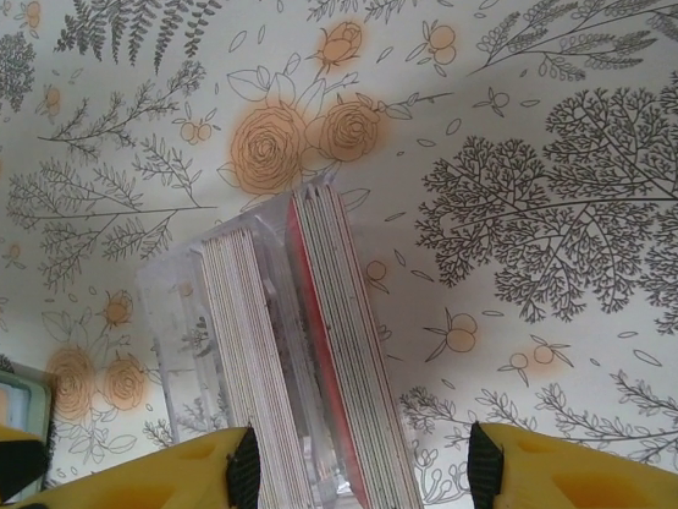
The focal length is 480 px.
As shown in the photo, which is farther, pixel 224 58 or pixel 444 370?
pixel 224 58

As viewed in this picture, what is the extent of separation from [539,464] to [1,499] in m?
0.22

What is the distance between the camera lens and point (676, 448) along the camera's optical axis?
0.496 feet

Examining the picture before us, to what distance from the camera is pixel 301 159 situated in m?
0.22

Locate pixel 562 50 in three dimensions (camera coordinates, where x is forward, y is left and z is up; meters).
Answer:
(0.174, -0.083, 0.075)

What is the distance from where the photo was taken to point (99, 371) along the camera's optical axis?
0.846ft

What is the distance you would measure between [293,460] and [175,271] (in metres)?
0.14

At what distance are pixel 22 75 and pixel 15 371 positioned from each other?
17.8 cm

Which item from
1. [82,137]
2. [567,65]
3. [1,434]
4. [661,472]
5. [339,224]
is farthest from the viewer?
[82,137]

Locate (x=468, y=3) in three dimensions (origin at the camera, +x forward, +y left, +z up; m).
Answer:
(0.189, -0.052, 0.100)

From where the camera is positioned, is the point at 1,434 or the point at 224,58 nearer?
the point at 1,434

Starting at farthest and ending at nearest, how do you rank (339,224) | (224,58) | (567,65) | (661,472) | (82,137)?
1. (82,137)
2. (224,58)
3. (567,65)
4. (339,224)
5. (661,472)

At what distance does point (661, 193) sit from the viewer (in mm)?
158

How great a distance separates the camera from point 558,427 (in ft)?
0.54

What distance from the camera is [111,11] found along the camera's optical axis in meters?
0.27

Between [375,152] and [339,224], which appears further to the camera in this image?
[375,152]

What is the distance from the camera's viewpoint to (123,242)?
0.839 feet

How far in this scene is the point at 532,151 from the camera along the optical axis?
0.577 ft

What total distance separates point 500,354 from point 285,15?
178 mm

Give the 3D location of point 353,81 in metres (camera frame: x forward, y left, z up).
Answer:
(0.207, -0.006, 0.075)

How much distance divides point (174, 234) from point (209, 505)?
19.4cm

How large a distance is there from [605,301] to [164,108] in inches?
8.78

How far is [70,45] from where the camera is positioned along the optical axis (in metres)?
0.28
